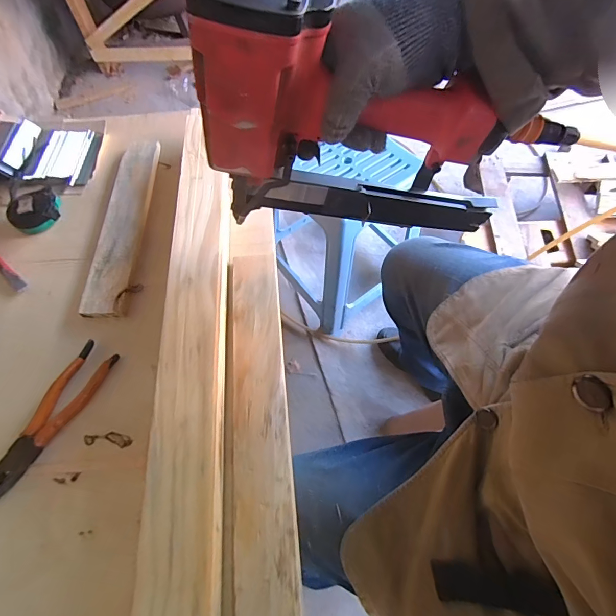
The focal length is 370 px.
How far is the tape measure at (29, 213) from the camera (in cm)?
58.4
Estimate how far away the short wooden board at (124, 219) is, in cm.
58.0
